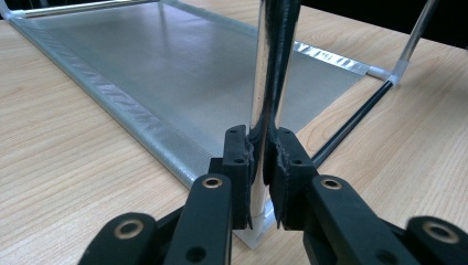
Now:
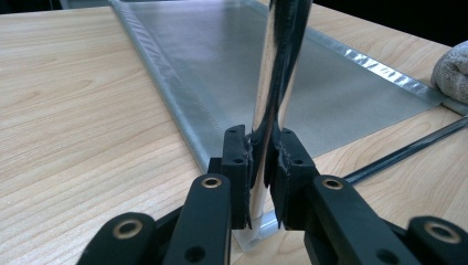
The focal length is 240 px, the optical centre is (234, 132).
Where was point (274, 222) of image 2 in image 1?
hidden
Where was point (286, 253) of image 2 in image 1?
hidden
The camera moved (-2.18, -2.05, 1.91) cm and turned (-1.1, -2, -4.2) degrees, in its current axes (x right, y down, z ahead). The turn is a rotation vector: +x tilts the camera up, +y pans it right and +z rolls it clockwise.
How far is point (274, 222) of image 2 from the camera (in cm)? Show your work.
In image 1: hidden, so can't triangulate
Depth ~ 12.4 cm
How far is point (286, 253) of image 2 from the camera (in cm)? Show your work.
In image 1: hidden, so can't triangulate
Depth ~ 12.4 cm
